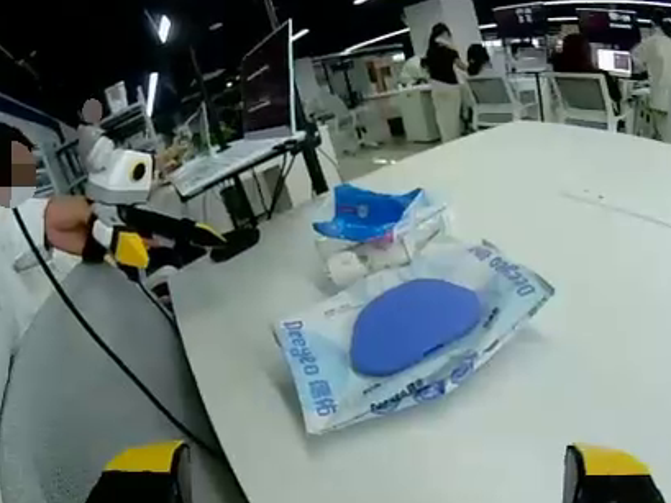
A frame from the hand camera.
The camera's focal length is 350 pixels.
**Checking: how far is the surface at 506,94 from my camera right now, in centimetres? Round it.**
Close to 261 cm.

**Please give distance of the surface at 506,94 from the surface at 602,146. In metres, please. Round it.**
2.42 m

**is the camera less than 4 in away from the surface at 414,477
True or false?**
false

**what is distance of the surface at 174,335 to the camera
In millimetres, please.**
The camera is 436 mm from the surface at 174,335.

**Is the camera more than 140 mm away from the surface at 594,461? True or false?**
false

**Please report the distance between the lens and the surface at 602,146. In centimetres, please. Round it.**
Maybe 65 cm.

